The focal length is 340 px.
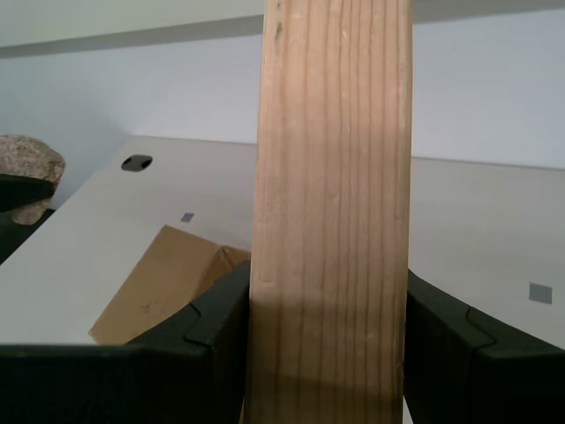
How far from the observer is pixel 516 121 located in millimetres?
537

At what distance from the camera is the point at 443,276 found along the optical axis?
1.672ft

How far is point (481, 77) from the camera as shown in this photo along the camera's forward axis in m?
0.509

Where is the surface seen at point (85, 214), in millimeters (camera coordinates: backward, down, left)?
(-847, 7, 487)

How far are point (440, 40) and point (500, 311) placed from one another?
0.378 m

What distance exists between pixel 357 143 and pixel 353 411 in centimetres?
5.8

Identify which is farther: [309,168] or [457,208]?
[457,208]

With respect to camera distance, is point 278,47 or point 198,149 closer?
point 278,47

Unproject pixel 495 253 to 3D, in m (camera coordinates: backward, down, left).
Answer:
(-0.508, 0.061, -0.302)

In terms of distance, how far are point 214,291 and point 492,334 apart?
0.194ft

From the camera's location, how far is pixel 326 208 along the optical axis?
77 millimetres

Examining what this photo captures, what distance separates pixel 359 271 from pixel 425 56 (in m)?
0.538

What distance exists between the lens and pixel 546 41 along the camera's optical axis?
444 mm

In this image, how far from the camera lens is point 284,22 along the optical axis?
0.263 ft

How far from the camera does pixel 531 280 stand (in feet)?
1.536

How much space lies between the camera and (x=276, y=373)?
3.01 inches

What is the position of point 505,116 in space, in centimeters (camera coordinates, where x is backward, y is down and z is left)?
(-53.7, -14.6, -33.4)

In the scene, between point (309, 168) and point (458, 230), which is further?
point (458, 230)

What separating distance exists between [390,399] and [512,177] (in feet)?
2.049

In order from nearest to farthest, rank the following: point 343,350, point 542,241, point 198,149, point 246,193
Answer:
point 343,350, point 542,241, point 246,193, point 198,149

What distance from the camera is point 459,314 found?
0.239 feet

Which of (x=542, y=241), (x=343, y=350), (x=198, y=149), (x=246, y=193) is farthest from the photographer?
(x=198, y=149)

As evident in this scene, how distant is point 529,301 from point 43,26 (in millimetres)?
1050
